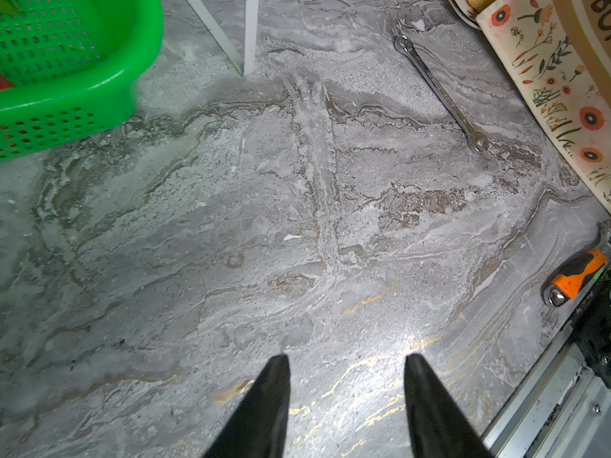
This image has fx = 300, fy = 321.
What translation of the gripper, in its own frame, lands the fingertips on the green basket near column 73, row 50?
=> 228 mm left, 81 mm up, 218 mm forward
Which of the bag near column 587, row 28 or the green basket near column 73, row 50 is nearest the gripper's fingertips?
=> the green basket
